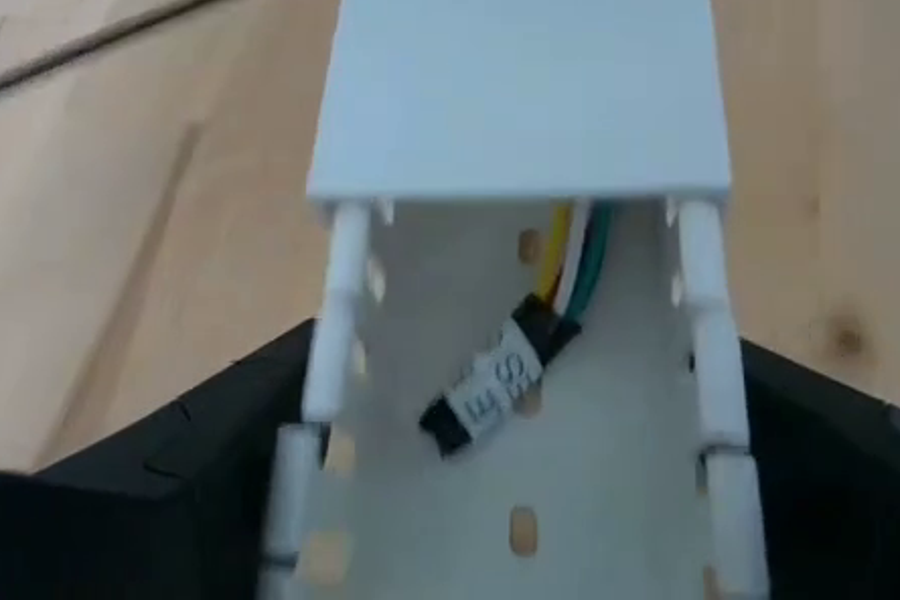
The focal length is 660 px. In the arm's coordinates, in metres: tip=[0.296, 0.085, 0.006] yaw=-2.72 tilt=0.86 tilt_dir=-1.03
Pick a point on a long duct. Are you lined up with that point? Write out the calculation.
Long duct: at (511, 112)
Spot straight below the gripper: (520, 368)
Error right in the image ~ 0.003 m
Error up in the image ~ 0.024 m
Image right, in the arm's axes = (cos(yaw), sin(yaw)) = (cos(-2.72), sin(-2.72)) = (-0.912, -0.409)
Image up, in the arm's axes = (-sin(yaw), cos(yaw)) = (0.409, -0.912)
Move = error right * image right + error up * image up = 0.003 * (-0.912, -0.409) + 0.024 * (0.409, -0.912) = (0.007, -0.023) m
Goal = tip + move = (0.296, 0.085) + (0.007, -0.023) = (0.303, 0.062) m
Distance to move = sqrt(0.007**2 + (-0.023)**2) = 0.024 m
Lined up (within 0.02 m)? 0.024 >= 0.02, so no
